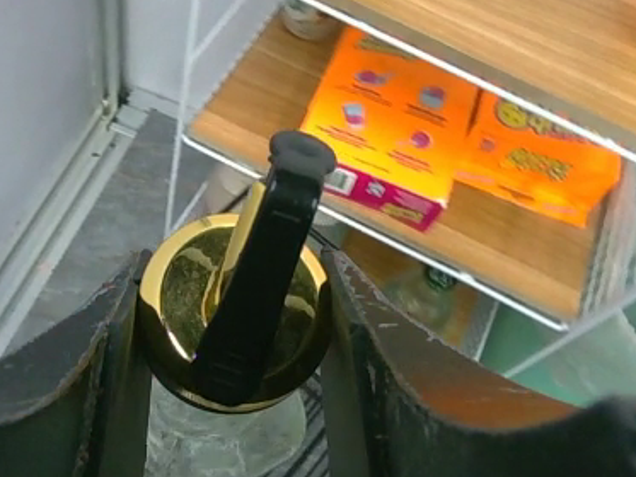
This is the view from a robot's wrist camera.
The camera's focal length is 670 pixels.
Which is closest to the camera between pixel (x=410, y=5) and pixel (x=132, y=465)?
pixel (x=132, y=465)

Which is closest to the camera between pixel (x=236, y=79) and pixel (x=258, y=258)?
pixel (x=258, y=258)

Which is closest to the camera between pixel (x=607, y=227) and pixel (x=87, y=22)?
pixel (x=607, y=227)

Check whether the distance from the camera to pixel (x=583, y=121) is below 20 centimetres. Write 1 for yes and 0 for no.
0

